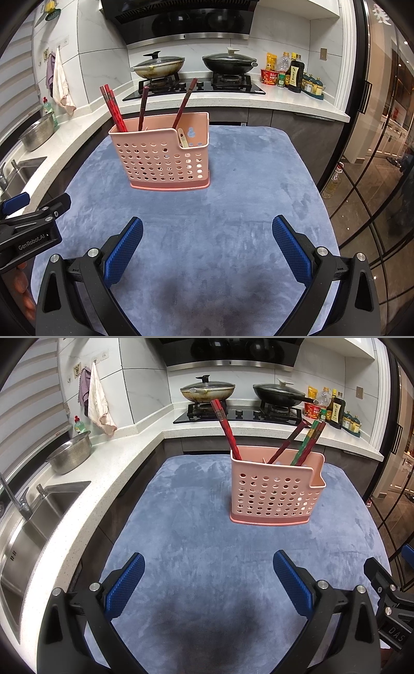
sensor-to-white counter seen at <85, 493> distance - 358 mm
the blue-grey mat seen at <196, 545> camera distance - 303 mm
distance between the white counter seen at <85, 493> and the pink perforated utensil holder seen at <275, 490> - 479 mm
